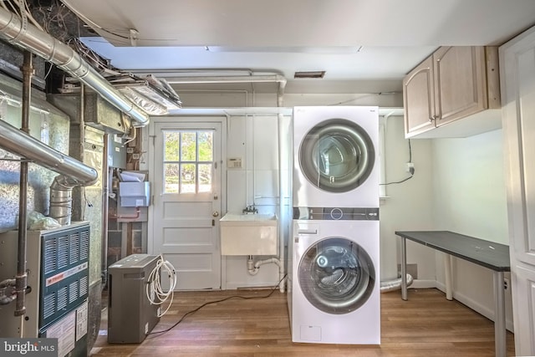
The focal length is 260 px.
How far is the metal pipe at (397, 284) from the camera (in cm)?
297.9
